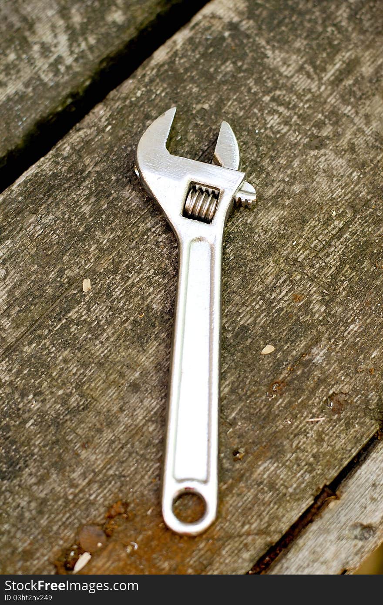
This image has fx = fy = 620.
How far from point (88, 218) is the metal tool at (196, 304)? ~5.7 cm
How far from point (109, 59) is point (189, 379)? ~14.3 cm
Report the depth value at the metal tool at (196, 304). ~22.1 cm
